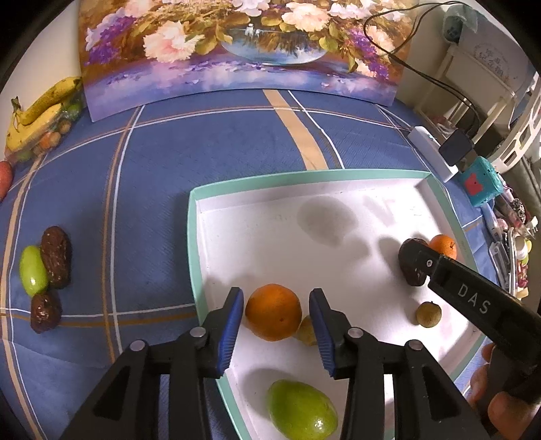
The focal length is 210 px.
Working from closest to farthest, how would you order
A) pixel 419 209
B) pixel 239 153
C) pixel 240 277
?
pixel 240 277
pixel 239 153
pixel 419 209

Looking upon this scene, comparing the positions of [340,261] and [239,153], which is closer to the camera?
[340,261]

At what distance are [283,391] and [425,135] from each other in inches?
17.25

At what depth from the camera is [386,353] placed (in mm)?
59

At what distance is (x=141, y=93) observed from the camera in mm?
209

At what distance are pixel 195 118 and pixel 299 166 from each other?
146 millimetres

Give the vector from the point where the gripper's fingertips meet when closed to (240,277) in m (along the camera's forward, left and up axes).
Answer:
(0.018, 0.024, 0.006)

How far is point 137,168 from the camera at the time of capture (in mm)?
173

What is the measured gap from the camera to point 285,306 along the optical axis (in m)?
0.116

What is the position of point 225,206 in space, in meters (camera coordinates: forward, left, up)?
(0.167, 0.040, 0.026)

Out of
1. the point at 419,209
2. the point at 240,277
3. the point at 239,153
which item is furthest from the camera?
the point at 419,209

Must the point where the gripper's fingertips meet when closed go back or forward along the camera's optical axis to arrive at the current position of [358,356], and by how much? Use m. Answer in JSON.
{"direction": "back", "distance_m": 0.074}

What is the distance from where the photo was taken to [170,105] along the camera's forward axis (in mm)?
227

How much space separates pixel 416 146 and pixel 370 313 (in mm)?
336

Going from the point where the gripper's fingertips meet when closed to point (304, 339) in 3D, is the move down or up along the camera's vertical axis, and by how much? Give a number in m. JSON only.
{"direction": "down", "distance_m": 0.032}

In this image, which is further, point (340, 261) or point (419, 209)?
point (419, 209)

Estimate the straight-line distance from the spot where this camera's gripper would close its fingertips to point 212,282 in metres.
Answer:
0.046

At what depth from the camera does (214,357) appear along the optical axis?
0.199 feet

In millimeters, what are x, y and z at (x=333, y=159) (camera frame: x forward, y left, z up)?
(213, -67, 87)

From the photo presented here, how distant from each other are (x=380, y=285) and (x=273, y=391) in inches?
4.93

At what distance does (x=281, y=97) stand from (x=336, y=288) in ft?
0.931

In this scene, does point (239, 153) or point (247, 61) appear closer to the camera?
point (239, 153)

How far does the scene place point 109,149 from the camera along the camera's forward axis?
178 millimetres

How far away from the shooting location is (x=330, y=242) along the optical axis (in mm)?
174

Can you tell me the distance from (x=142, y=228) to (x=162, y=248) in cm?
2.8

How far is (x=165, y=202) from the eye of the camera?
0.537 feet

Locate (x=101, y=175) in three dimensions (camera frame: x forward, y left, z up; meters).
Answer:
(0.163, 0.190, 0.069)
